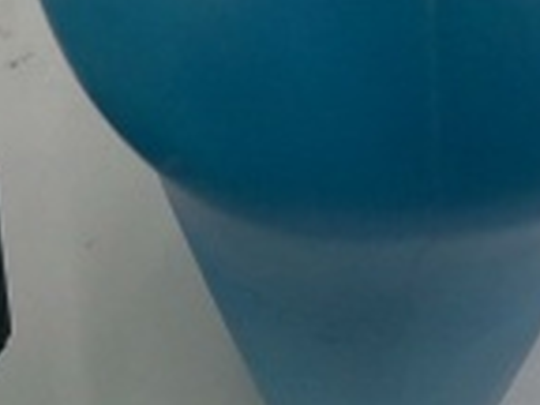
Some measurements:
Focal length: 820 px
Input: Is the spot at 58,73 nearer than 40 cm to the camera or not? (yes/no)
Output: Yes
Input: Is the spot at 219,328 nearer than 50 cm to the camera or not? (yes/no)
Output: Yes
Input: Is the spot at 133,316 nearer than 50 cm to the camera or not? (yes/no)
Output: Yes
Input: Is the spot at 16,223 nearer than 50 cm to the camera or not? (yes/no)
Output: Yes
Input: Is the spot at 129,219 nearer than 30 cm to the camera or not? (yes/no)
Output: Yes
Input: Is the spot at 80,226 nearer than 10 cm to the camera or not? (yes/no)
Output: No
